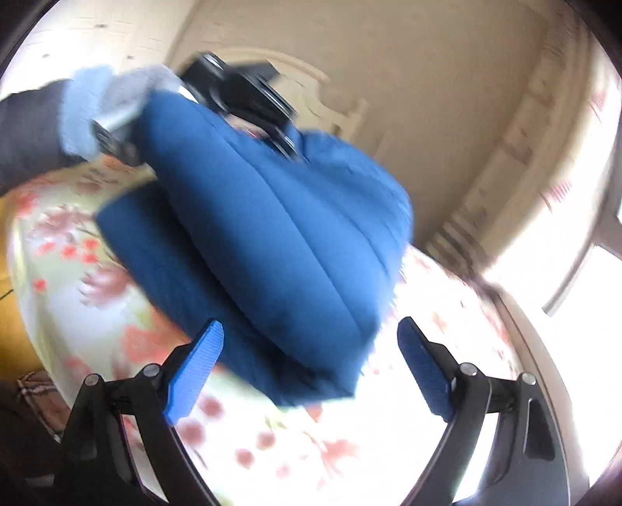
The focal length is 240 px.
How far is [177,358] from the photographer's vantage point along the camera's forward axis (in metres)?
0.08

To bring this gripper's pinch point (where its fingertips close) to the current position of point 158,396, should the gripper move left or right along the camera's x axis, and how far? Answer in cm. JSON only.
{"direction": "left", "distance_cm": 5.0}

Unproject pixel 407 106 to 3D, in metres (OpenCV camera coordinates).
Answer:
(0.550, -0.848, 1.085)

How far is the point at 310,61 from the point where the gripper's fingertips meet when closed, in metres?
1.59

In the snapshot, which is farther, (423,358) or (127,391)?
(423,358)

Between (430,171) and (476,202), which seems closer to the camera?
(476,202)

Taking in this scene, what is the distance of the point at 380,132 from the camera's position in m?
1.20

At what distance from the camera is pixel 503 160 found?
2.618ft

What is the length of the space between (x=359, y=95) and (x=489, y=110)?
0.79 meters

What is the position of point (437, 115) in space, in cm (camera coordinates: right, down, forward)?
(71.3, -79.2, 104.1)

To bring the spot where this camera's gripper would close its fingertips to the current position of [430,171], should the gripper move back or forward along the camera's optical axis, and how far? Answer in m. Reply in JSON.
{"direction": "forward", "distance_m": 1.041}

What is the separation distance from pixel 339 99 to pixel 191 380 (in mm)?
1503

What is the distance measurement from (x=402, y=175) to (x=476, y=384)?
1.36 metres

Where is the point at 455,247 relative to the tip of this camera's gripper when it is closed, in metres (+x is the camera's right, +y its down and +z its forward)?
(0.668, -0.078, 0.829)

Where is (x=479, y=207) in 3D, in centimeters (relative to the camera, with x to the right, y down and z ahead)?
(77.5, -22.5, 88.3)

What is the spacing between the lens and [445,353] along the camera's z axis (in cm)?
8.0

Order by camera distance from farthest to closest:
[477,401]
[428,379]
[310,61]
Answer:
[310,61] > [428,379] > [477,401]

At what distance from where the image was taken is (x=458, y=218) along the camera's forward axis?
3.161 ft

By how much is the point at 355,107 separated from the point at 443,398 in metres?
1.46

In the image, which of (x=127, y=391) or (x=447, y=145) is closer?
(x=127, y=391)

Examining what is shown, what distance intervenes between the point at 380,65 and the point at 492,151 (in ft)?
2.68

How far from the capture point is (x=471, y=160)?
1.05 m

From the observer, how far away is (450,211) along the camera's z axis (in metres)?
1.19

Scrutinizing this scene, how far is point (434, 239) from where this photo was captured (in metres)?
1.27

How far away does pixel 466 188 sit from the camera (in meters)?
1.11

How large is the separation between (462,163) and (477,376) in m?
1.41

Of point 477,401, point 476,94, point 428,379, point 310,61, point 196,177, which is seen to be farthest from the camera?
point 310,61
